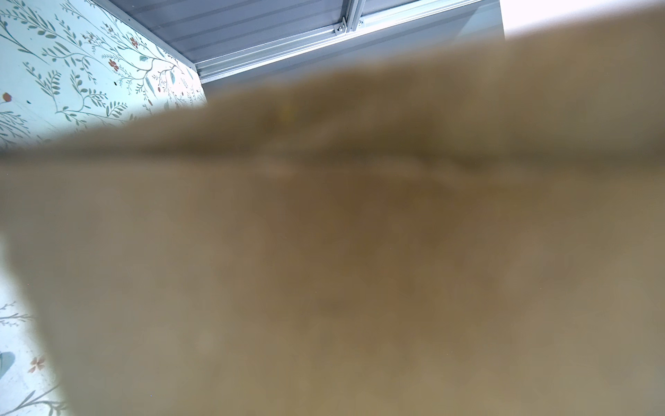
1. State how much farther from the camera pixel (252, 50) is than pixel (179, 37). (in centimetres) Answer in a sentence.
The gap is 13.6cm.
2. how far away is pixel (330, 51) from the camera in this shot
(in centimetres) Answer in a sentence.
I'd say 71.2cm.
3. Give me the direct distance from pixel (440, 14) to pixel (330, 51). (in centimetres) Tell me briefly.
Just about 34.7cm.
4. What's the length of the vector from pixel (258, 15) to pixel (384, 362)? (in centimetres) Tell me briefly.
Straight line: 68.6cm.
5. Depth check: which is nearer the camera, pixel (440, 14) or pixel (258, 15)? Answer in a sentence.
Pixel (258, 15) is nearer.
